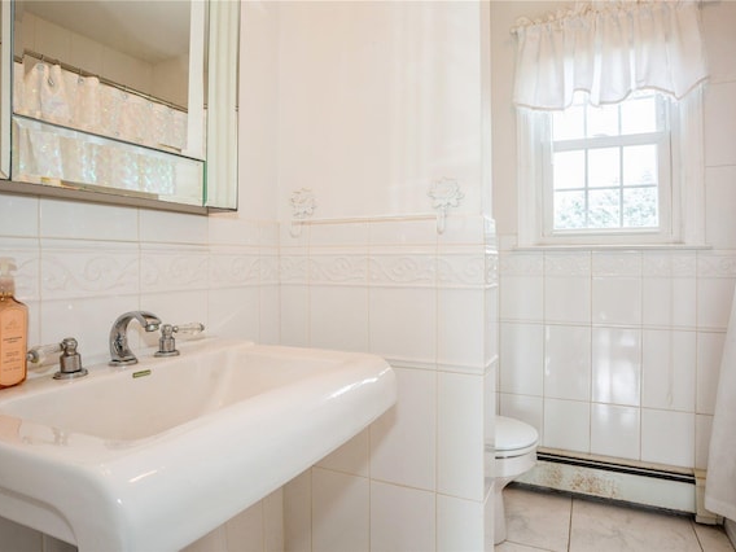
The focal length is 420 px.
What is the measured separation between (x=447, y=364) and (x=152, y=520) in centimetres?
83

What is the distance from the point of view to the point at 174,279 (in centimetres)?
105

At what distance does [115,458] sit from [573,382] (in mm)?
2081

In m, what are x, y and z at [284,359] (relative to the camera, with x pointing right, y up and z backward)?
(-0.19, -0.19, -0.97)

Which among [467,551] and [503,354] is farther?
[503,354]

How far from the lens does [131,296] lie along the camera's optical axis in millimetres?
955

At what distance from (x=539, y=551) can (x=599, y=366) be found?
0.86 meters

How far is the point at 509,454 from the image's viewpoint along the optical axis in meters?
1.62

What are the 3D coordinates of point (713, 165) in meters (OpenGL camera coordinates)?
(1.52, 0.49, -1.80)

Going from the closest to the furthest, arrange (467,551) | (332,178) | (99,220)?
(99,220) → (467,551) → (332,178)

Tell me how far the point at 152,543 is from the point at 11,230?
2.10ft

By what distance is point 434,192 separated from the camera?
1148 mm

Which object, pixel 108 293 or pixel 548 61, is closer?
pixel 108 293

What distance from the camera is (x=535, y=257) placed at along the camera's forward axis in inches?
83.0

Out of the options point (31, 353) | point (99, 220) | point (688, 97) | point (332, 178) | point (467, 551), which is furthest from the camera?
point (688, 97)

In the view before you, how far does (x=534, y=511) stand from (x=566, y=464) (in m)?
0.27

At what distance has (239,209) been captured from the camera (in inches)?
48.5

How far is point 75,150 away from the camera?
0.80 metres

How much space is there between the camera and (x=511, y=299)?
216 centimetres

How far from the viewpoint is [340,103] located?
4.22 ft

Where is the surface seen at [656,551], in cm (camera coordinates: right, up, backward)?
(110, -105, -157)

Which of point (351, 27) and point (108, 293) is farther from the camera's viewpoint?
point (351, 27)

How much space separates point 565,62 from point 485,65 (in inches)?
46.3
